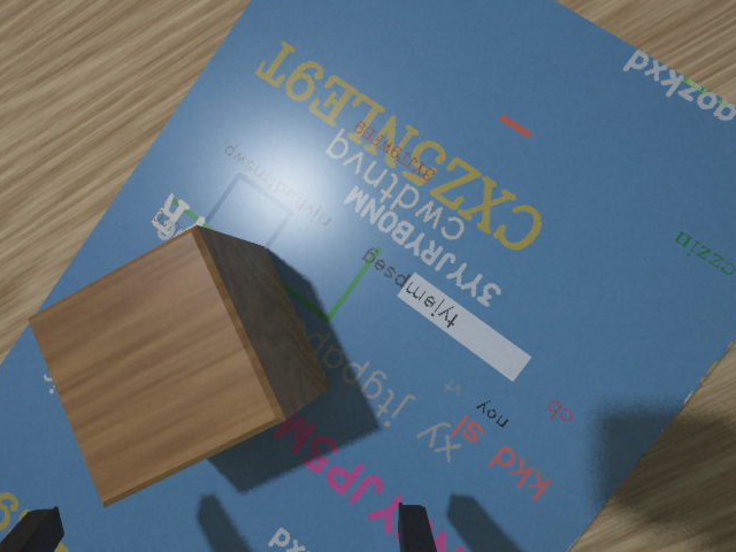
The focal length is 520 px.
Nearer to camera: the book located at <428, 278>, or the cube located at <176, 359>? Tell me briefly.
The cube sits closer.
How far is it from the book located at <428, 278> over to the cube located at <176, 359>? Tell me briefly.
About 7.0 centimeters, straight-line.
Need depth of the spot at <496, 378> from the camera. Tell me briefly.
Looks like 14.2 centimeters.
